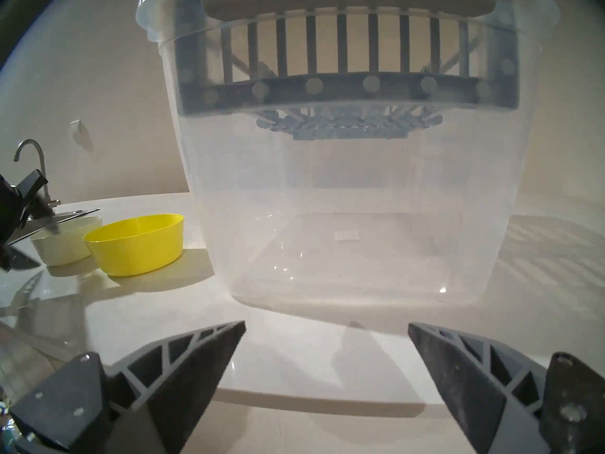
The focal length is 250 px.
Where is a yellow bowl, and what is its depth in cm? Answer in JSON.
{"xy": [135, 245], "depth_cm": 23.9}
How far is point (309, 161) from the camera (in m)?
0.159
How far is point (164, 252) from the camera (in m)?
0.270
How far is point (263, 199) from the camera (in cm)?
17.3
